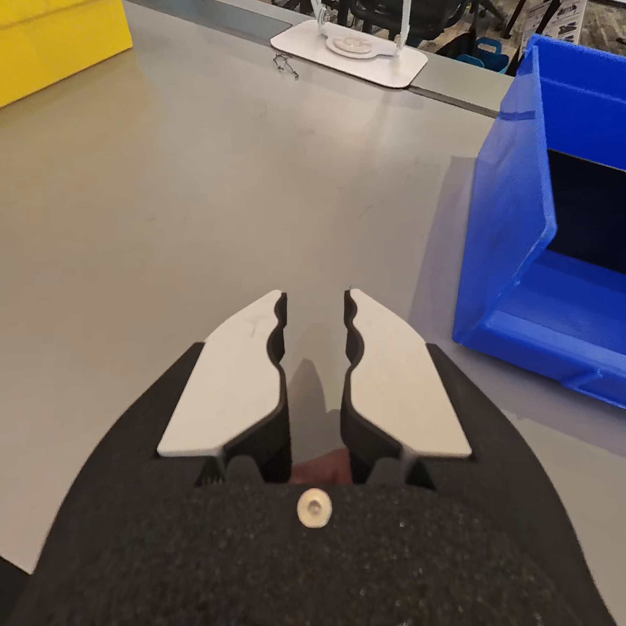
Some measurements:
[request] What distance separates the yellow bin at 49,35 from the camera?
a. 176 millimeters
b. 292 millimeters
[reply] b.
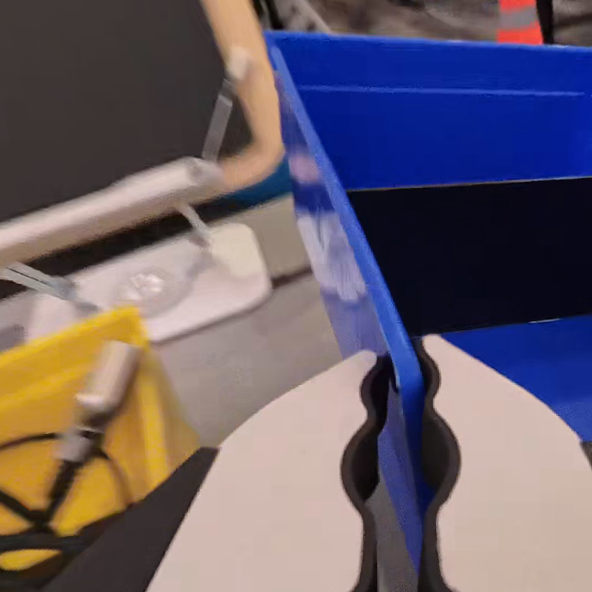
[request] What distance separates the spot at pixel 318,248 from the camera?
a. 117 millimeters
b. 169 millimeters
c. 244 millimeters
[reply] c.
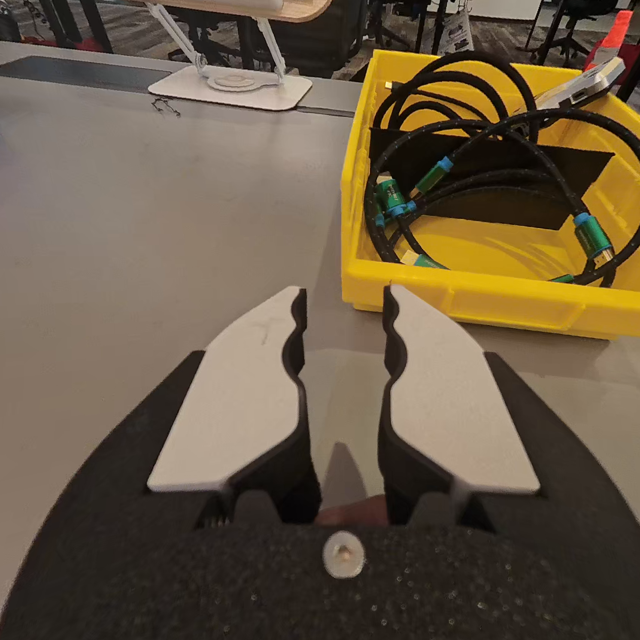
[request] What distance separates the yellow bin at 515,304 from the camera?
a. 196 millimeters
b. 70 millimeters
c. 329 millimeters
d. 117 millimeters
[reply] a.
